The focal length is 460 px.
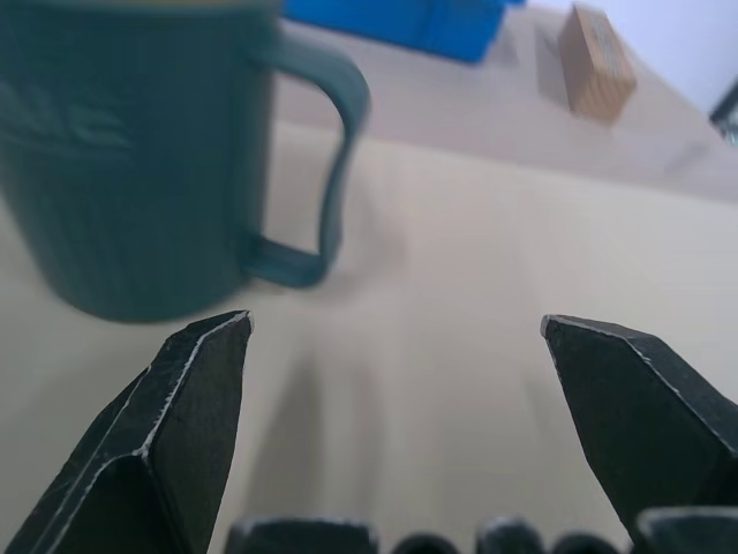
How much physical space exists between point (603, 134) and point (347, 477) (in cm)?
33.4

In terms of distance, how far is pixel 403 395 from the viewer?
0.145 metres

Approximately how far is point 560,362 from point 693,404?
3.4 centimetres

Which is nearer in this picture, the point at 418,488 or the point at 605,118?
the point at 418,488

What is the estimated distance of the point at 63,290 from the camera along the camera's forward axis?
5.43 inches

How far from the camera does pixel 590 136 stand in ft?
1.112

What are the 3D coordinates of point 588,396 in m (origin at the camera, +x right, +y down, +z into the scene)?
(0.042, 0.022, 0.085)

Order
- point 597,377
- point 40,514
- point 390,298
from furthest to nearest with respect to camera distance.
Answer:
point 390,298 > point 597,377 > point 40,514

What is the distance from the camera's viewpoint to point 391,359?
0.153 m

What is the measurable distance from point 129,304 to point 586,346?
0.124 meters

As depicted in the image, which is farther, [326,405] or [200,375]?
[326,405]

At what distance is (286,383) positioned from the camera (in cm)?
14.0

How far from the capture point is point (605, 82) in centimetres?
33.2

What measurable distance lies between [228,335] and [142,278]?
57 millimetres

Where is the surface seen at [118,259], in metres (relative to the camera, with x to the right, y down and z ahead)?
(-0.066, -0.005, 0.121)

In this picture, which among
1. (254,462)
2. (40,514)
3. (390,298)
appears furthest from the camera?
(390,298)

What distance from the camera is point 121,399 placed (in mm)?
65

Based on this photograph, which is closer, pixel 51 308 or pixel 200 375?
pixel 200 375

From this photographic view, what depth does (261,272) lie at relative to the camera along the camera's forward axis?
0.152 meters

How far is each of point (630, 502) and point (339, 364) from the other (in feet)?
0.302

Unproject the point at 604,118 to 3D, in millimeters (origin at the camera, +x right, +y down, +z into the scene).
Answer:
(188, -123, 350)

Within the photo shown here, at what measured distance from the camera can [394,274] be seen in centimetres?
18.2

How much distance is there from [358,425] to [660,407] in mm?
87
